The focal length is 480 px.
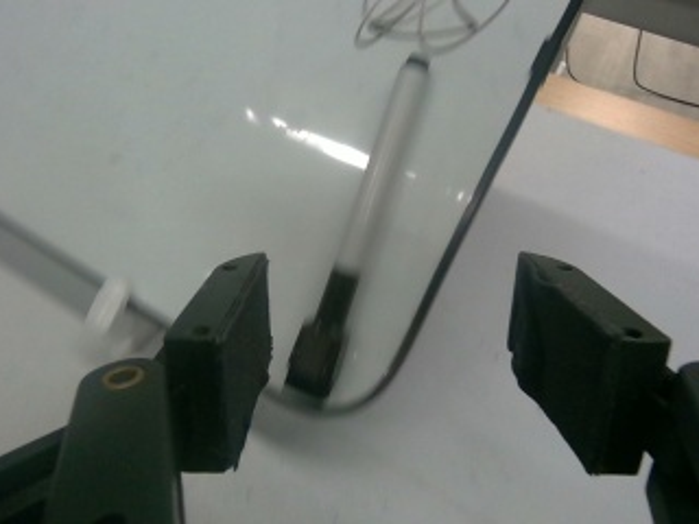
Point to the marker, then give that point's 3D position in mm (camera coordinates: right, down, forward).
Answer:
(374, 219), at (9, -15, 165)

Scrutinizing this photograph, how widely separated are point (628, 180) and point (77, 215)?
0.33m

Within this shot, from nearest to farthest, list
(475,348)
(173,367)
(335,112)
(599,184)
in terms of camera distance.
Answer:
(173,367), (335,112), (475,348), (599,184)

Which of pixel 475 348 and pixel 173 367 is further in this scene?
pixel 475 348

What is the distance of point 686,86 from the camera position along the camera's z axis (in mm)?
1659

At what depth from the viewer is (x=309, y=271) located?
171 mm

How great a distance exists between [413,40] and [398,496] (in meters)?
0.17

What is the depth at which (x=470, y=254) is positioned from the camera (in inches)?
10.44

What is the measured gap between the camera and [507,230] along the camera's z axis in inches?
11.00

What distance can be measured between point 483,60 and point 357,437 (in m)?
0.15

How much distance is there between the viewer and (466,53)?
0.16m

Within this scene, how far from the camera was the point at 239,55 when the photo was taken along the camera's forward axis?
185mm

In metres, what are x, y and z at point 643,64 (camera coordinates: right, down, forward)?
(1.073, -0.722, 1.722)

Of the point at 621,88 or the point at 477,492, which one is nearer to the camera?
the point at 477,492

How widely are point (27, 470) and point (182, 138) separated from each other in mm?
153

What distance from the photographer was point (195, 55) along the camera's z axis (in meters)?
0.19

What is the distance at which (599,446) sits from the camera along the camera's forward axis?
0.07 m

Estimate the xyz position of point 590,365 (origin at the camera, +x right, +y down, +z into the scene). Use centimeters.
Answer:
(3.8, 1.6, 7.5)
